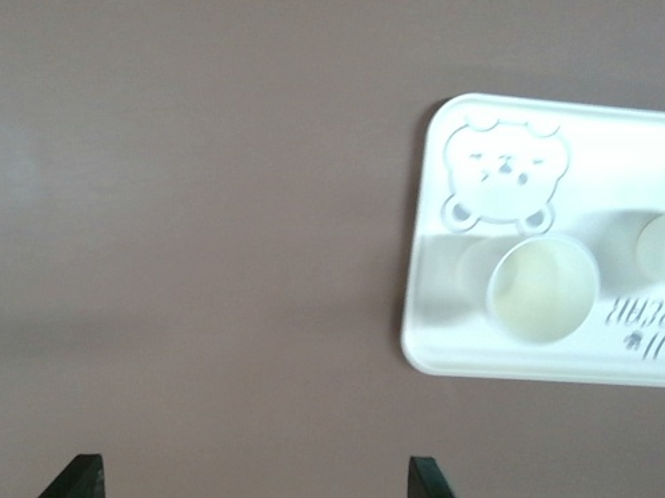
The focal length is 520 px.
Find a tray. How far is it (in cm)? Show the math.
Location: (445, 338)
Opposite edges: (554, 380), (568, 105)
Size in pixels = √((568 - 554)² + (380 - 105)²) = 275 px
Real size ≈ 22.7 cm
Depth = focal length × real size / size in pixels = 520 × 22.7 / 275 = 42.9 cm
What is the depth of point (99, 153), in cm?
38.9
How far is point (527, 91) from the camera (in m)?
0.399
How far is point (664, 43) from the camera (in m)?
0.399
